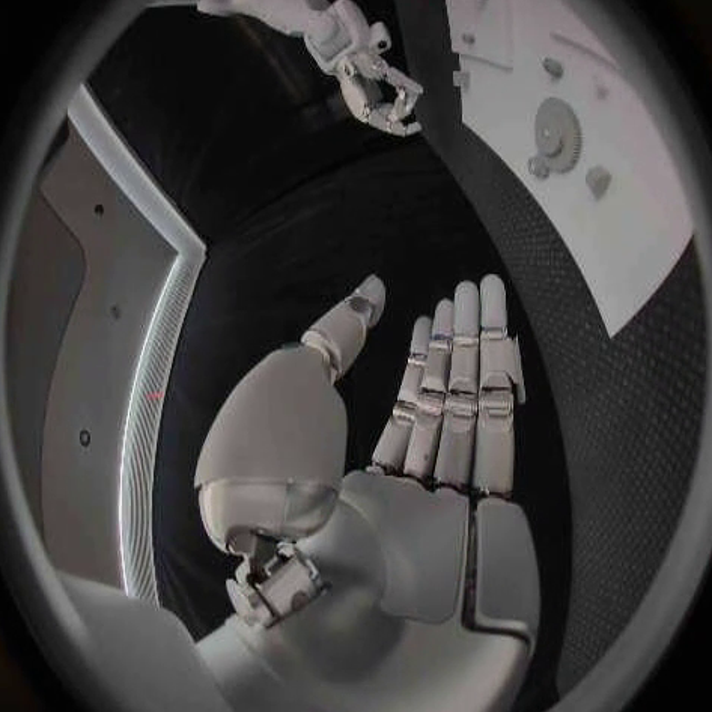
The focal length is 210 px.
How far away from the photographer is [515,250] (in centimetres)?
22.9

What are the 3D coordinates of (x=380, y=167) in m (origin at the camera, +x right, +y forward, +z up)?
(0.146, 1.074, 0.945)

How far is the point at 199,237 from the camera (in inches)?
65.40

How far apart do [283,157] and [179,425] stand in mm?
1691

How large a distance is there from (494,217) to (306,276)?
2.885 feet

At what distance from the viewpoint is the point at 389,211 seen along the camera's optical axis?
36.05 inches

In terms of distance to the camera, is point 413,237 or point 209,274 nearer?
point 413,237

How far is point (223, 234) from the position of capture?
5.531 ft

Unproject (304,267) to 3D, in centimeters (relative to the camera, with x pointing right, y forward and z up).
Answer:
(-26.8, 101.6, 37.2)

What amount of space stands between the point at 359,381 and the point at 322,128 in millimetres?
1320

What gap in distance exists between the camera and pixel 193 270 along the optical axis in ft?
5.490

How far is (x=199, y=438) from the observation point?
970 mm

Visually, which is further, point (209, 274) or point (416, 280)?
point (209, 274)

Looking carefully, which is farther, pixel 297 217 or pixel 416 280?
pixel 297 217

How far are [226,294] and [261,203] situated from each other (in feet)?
2.372

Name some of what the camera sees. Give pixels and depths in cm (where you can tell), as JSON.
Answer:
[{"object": "black table", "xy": [297, 237], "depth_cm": 114.2}, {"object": "gear", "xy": [553, 139]}]

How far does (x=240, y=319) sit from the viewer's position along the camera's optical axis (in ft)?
3.661

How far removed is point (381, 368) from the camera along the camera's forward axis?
691 millimetres
